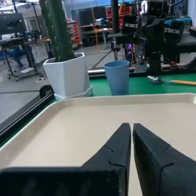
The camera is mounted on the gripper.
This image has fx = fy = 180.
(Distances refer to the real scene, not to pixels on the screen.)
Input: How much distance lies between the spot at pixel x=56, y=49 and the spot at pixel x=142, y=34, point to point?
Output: ~327 mm
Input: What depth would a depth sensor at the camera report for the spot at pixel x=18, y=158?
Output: ~433 mm
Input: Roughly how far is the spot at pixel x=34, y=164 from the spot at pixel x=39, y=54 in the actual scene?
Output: ~5541 mm
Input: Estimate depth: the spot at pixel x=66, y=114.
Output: ~635 mm
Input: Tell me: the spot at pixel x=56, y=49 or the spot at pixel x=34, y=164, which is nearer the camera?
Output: the spot at pixel x=34, y=164
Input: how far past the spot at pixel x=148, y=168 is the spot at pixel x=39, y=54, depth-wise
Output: ~5430 mm
